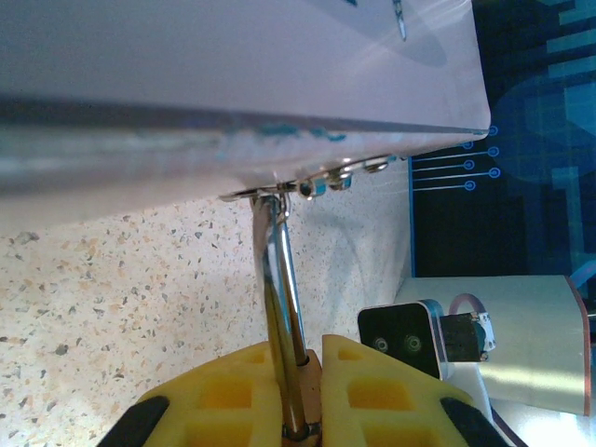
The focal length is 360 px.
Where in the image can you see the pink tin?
(233, 74)

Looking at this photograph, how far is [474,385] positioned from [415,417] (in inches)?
5.73

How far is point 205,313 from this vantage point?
6.70 inches

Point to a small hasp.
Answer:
(279, 191)

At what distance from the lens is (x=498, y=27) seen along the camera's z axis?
0.631 meters

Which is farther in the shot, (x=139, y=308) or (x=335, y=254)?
(x=335, y=254)

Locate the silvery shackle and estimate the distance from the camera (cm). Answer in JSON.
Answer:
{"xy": [277, 279], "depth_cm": 7.6}

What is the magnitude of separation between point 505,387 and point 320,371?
0.438 meters

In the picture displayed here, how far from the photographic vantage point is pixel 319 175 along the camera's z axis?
7.1 centimetres

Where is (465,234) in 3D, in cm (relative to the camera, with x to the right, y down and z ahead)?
(28.9, 1.9, 62.5)

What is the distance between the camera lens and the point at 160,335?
0.147 metres

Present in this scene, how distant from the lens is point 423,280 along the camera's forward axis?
0.519 m

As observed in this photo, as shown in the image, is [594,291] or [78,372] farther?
[594,291]

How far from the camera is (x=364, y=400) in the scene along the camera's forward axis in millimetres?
67

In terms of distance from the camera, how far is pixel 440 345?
0.588 ft

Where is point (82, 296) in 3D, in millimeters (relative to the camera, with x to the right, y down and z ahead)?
(-72, 25, 120)

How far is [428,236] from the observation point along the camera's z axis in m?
0.655

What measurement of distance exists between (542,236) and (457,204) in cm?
13.7

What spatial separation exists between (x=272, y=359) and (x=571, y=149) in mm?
670

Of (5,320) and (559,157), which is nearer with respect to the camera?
(5,320)
